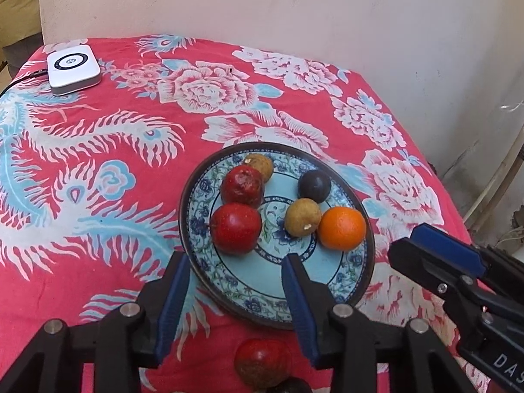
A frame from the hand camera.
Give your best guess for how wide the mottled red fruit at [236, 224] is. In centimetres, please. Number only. 3.0
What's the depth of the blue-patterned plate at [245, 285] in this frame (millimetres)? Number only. 156
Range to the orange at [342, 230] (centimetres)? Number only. 16.3
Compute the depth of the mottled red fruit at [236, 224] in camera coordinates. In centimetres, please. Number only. 14.9
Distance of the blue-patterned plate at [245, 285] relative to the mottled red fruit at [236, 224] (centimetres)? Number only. 4.0
